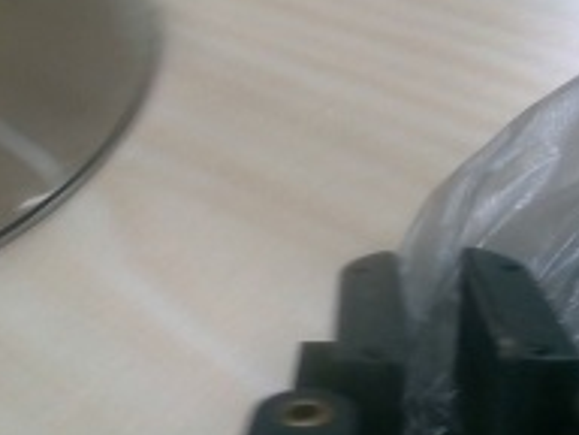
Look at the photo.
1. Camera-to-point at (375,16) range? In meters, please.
I'd estimate 0.183 metres.
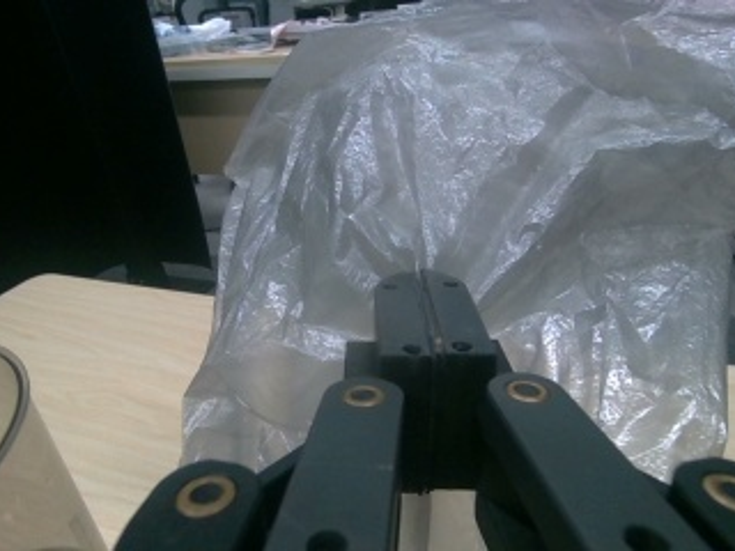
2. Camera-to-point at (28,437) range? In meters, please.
I'd estimate 0.192 metres.
